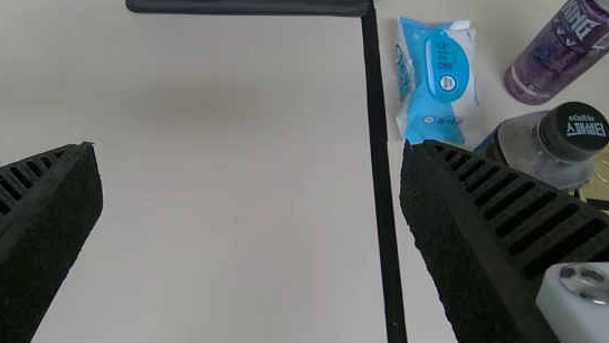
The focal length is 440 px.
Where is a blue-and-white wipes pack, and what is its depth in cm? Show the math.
Location: (434, 54)
Edges: (400, 83), (475, 82)
Span in the image = √((475 − 400)² + (83 − 82)²) = 75 px
True span ≈ 7.7 cm
Distance from the camera = focal length × true span ÷ span in the image = 440 × 7.7 ÷ 75 = 45.2 cm
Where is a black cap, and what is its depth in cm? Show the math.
Location: (576, 131)
Edges: (548, 150), (600, 113)
Span in the image = √((600 − 548)² + (150 − 113)²) = 64 px
True span ≈ 4.2 cm
Distance from the camera = focal length × true span ÷ span in the image = 440 × 4.2 ÷ 64 = 28.9 cm
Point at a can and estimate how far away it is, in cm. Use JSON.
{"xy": [600, 13], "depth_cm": 35.6}
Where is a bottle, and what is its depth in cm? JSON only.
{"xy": [551, 145], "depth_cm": 30.4}
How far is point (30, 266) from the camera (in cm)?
7.9
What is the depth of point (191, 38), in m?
0.53
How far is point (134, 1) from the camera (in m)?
0.53
